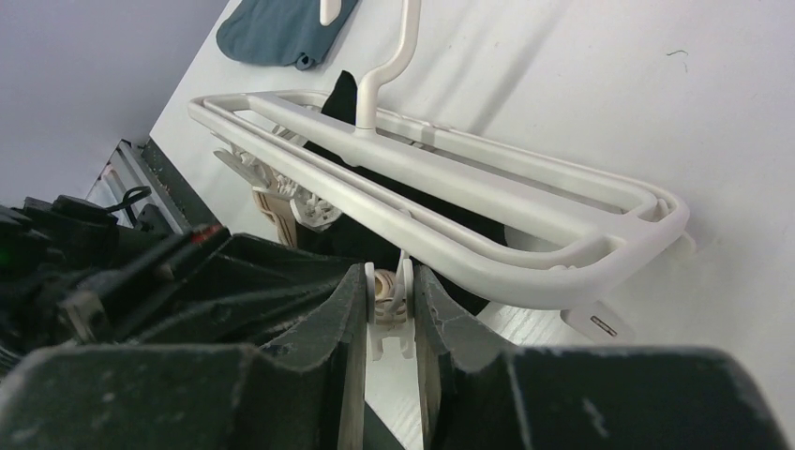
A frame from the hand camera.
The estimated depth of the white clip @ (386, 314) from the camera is 14.3 cm.
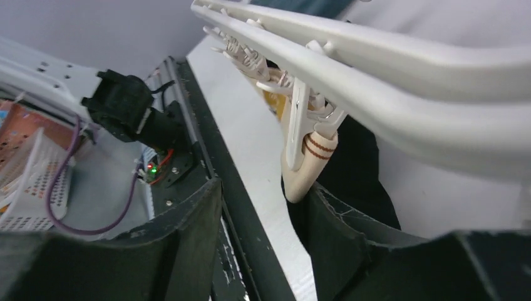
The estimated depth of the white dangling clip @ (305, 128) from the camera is 10.5 cm.
